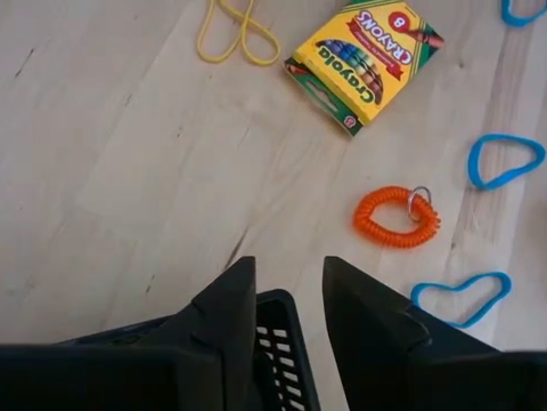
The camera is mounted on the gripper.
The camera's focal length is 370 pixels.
**Do I correct left or right to get aligned with the orange coil?**
Right.

**Identify whether the end effector should move up or down in the wrist image to point at the yellow-green crayon box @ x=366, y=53.**
Up.

**I need to center on the yellow-green crayon box. Shift left or right?**
Right.

**How far away along the pointing direction is the yellow-green crayon box from the gripper fingertips?**
18.7 centimeters.

